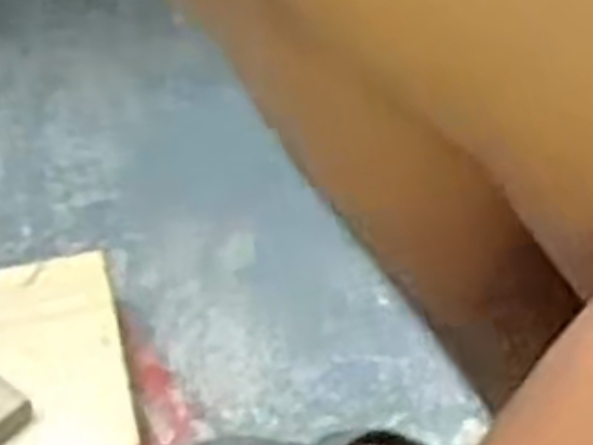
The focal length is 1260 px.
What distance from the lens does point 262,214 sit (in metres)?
0.808

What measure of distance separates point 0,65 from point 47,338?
1.017 ft

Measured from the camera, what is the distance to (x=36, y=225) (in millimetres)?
831

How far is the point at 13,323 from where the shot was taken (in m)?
0.703

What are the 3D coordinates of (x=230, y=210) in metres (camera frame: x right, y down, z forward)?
(-0.042, -0.008, 0.817)

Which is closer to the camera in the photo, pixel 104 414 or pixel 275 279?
pixel 104 414

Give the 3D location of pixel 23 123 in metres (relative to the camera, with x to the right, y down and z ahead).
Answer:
(-0.187, -0.068, 0.894)

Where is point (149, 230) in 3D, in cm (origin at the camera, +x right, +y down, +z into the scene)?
(-9.2, 0.5, 81.1)

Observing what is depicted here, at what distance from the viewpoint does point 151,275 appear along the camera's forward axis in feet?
2.576

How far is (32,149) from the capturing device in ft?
2.885

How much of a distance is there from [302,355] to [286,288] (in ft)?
0.176

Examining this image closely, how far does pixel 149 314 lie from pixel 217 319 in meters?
0.041

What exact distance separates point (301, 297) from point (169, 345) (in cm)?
8.4

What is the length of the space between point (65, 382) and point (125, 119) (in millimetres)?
261

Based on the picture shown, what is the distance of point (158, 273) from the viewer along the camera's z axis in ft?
2.581

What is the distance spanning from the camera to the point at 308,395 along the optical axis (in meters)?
0.710

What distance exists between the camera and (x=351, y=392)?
28.12 inches

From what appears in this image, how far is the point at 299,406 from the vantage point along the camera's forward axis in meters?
0.704

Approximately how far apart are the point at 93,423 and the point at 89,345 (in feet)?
0.182
